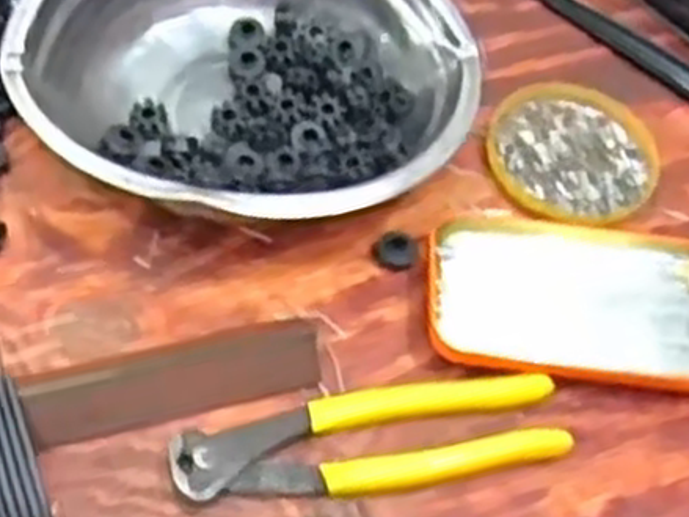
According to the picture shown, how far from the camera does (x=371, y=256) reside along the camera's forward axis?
0.546 meters

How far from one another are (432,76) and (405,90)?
1.6 cm

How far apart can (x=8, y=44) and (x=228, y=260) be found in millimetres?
145

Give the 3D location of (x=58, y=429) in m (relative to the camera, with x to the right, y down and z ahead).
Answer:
(-0.120, 0.071, 0.473)

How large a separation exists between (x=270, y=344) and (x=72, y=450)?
0.318ft

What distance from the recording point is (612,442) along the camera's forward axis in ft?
1.666

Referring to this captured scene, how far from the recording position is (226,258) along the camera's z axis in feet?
1.746

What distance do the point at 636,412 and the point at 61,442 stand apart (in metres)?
0.250

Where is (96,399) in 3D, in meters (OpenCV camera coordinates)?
(-0.107, 0.060, 0.483)

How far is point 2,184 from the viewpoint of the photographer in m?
0.534

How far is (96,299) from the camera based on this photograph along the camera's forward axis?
0.511m

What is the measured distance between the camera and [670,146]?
0.611 m

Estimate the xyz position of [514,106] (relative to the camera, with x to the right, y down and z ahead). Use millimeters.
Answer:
(88, -81, 604)

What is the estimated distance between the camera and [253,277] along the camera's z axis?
529 mm

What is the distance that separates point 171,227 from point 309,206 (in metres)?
0.073

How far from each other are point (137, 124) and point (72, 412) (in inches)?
5.90

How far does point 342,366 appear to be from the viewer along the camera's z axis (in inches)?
20.06

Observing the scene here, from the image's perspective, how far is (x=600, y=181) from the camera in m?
0.586
